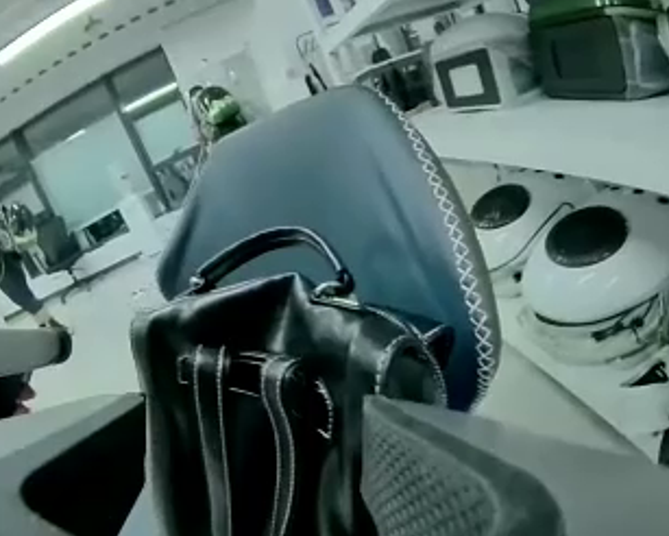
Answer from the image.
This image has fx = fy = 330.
> What's the camera's distance to point (303, 64)? Measure in metres. Digits only.
3.62
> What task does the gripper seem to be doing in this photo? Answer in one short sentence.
It seems to be picking up or placing a bag on a chair.
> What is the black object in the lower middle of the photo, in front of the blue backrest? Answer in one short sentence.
It is a black handbag.
> Would the arched handle near (282, 236) be more than 0.19 meters from the camera in this shot?
yes
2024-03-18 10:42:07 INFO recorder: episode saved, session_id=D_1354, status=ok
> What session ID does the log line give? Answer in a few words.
D_1354
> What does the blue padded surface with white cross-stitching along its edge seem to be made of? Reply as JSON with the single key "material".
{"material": "leather or imitation leather"}
